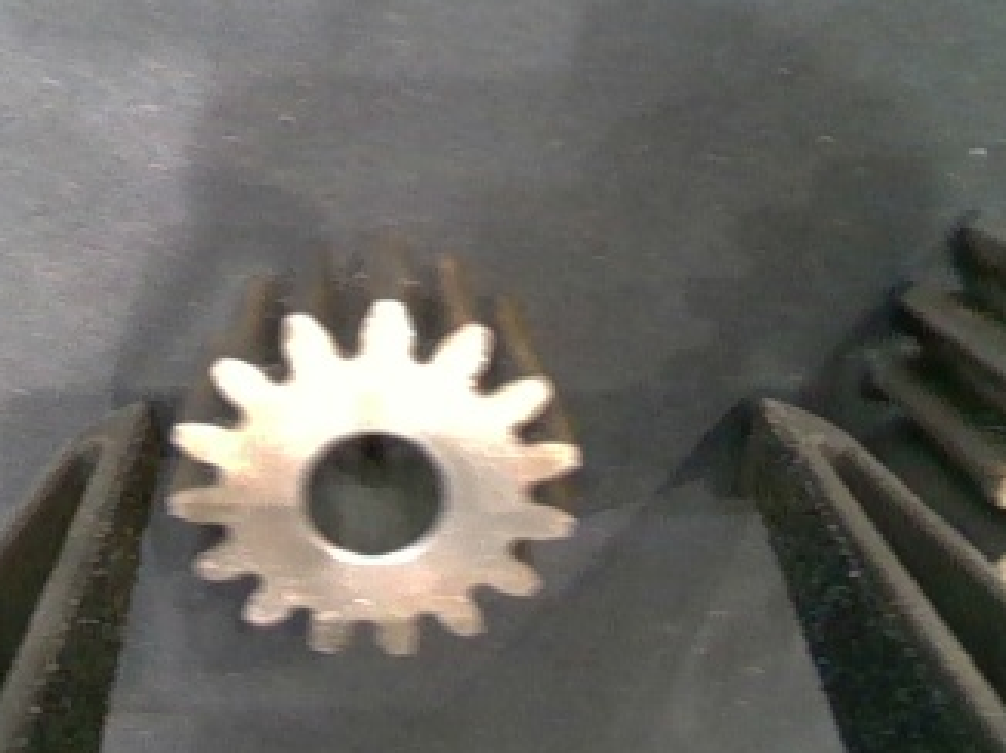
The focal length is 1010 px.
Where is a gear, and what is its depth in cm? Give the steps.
Location: (378, 396)
Opposite edges: (219, 469), (542, 482)
Size in pixels = √((542 − 219)² + (482 − 469)²) = 323 px
True size ≈ 3.2 cm
Distance = focal length × true size / size in pixels = 1010 × 3.2 / 323 = 10.0 cm
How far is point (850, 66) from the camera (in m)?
0.106
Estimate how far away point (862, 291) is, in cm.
11.8
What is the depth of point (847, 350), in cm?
12.1
